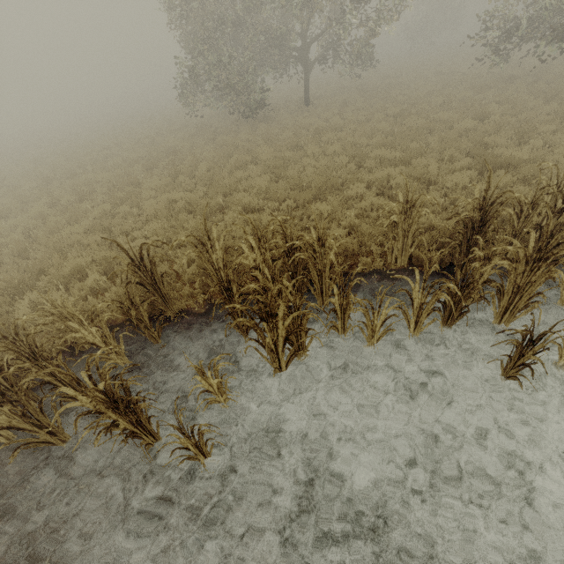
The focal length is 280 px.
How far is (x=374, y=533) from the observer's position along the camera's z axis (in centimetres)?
303

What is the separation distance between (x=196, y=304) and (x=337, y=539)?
4.50 m

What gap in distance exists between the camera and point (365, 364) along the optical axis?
4.50 m

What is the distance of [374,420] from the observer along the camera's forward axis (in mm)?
3883

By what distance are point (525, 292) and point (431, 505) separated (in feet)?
9.95

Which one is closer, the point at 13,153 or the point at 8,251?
the point at 8,251

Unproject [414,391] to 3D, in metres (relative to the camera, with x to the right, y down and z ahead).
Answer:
(1.92, 1.59, 4.08)

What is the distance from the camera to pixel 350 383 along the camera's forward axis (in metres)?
4.30

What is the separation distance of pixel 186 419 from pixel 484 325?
5.00m

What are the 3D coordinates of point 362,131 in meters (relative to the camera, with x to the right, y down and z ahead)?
(3.57, -6.65, 12.48)

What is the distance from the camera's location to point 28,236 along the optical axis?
10.2 metres

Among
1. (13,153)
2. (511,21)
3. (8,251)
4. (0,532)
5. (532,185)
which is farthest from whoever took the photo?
(13,153)

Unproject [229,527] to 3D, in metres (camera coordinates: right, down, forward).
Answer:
(-0.60, 2.81, 3.23)

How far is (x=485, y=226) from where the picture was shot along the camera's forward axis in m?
4.58

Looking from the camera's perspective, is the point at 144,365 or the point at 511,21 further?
the point at 511,21

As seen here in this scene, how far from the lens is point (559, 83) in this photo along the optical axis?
1376 centimetres

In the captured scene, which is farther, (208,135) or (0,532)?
(208,135)

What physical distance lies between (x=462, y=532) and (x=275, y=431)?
7.48 feet

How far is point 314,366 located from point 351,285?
1475 millimetres

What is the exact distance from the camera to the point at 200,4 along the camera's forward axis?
48.0 ft

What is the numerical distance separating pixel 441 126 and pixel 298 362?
12.2 metres

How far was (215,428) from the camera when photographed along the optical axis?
4.08 m

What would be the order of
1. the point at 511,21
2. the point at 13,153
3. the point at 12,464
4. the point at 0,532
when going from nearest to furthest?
the point at 0,532 → the point at 12,464 → the point at 511,21 → the point at 13,153
